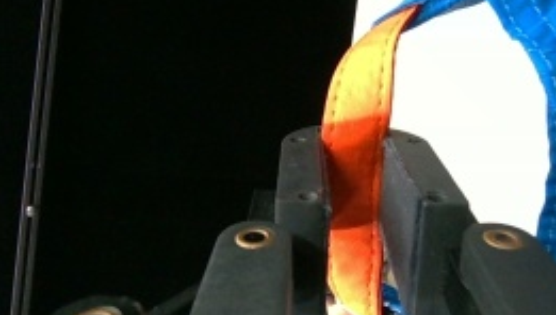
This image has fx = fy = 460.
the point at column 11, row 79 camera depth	1.080m.
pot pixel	No pot visible.
